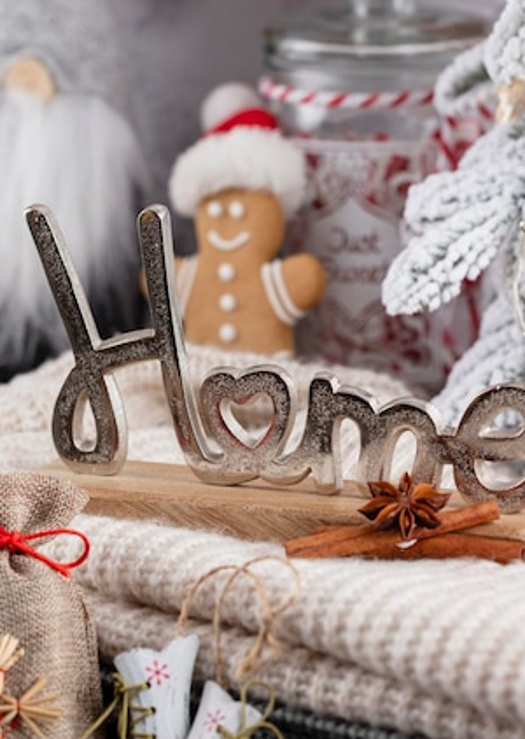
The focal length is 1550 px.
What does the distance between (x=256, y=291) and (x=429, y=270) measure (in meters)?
0.27

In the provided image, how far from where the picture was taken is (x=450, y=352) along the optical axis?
45.9 inches

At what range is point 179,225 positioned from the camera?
1.33 meters

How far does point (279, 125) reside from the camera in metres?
1.18

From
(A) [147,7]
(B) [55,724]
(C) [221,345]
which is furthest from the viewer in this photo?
(A) [147,7]

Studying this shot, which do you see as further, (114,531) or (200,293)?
(200,293)

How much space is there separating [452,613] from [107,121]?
2.14ft

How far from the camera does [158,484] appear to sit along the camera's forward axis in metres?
0.81

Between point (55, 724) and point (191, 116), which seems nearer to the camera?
point (55, 724)

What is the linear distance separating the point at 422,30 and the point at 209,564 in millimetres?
559

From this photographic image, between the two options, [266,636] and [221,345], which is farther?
[221,345]

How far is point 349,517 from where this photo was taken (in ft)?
2.49

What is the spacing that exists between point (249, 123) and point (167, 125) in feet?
0.82

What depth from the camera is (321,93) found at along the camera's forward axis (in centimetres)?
114

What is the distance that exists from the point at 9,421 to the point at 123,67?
1.26ft

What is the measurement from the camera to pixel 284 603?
2.27ft

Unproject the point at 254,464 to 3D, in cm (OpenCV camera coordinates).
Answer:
(0, 5, 79)

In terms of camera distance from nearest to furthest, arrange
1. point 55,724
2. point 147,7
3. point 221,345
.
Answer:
point 55,724, point 221,345, point 147,7

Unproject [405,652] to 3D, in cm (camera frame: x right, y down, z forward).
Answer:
(6, 12, 65)

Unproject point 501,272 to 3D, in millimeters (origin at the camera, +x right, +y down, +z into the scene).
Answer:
(144, -59, 940)

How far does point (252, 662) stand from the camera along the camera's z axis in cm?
69

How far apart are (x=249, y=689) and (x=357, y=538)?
9 cm

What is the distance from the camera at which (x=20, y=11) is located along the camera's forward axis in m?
1.18
